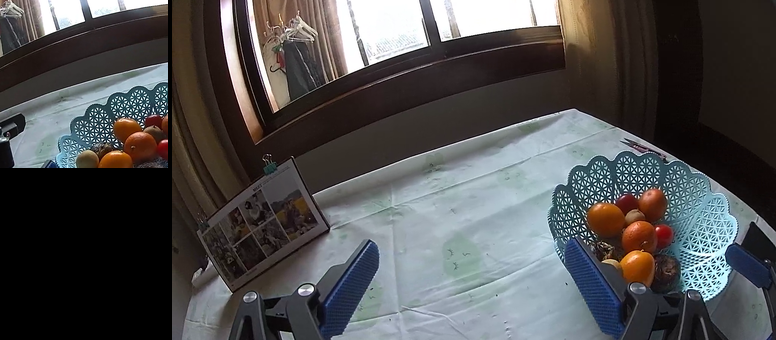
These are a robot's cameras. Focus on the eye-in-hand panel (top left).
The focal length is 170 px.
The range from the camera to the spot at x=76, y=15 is 35 inches.
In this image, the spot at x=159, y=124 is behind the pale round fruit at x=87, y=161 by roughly 2 inches.
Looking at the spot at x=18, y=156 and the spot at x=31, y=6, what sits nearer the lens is the spot at x=18, y=156.
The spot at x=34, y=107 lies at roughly 21 inches from the camera.
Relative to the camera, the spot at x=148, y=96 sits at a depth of 10 inches.
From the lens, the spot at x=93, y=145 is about 8 inches away.
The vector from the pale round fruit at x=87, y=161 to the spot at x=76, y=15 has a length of 34 inches.
